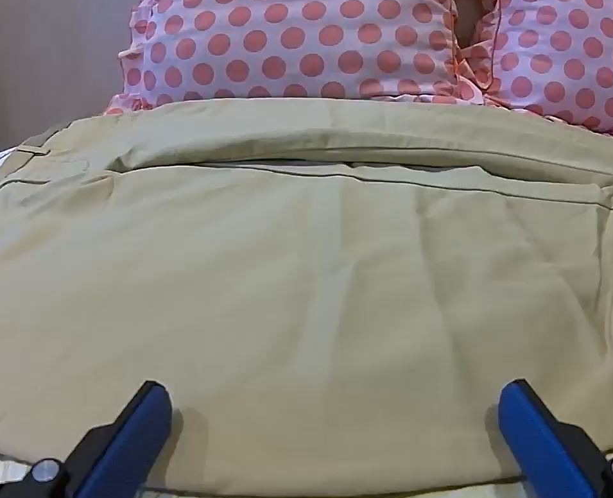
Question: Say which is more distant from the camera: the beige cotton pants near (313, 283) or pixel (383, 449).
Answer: the beige cotton pants near (313, 283)

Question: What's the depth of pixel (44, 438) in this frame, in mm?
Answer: 100 mm

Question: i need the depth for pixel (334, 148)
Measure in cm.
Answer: 26.8 cm

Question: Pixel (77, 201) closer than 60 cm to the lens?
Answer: yes

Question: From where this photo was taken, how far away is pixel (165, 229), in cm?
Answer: 21.0 cm

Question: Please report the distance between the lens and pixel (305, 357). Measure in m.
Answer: 0.131 m

